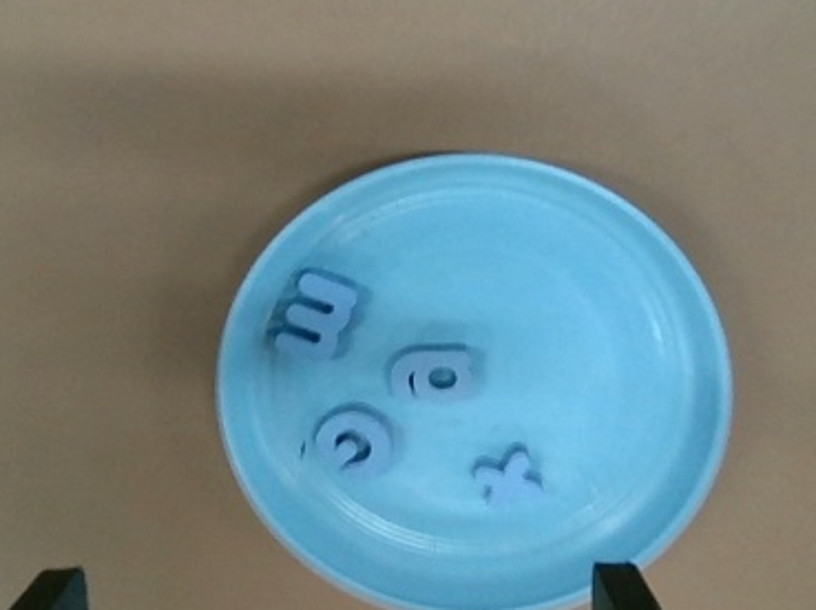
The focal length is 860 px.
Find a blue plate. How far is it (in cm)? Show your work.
Position in the image: (476, 363)
Endpoints: (220, 387), (730, 387)
Size in pixels = 730 - 220 = 510 px
Actual size: about 19.6 cm
Distance from the camera = focal length * actual size / size in pixels = 860 * 19.6 / 510 = 33.1 cm
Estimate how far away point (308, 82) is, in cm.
32.6
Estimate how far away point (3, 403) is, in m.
0.378
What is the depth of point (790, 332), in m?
0.337
